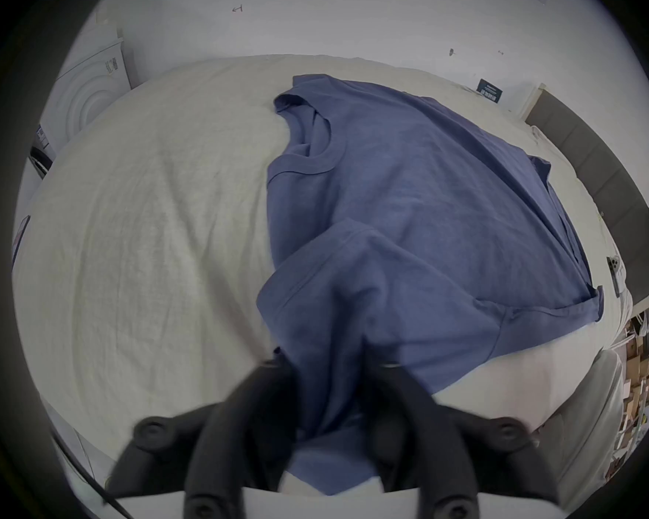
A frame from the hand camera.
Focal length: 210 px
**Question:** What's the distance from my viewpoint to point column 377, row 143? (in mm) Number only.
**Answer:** 204

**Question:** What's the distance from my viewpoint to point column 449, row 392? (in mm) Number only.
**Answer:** 120

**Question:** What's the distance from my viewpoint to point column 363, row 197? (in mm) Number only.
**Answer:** 168

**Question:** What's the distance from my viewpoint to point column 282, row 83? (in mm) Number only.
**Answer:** 306

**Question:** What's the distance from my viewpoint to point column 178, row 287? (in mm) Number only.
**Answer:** 126

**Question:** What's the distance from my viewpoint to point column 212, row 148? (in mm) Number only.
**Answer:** 195

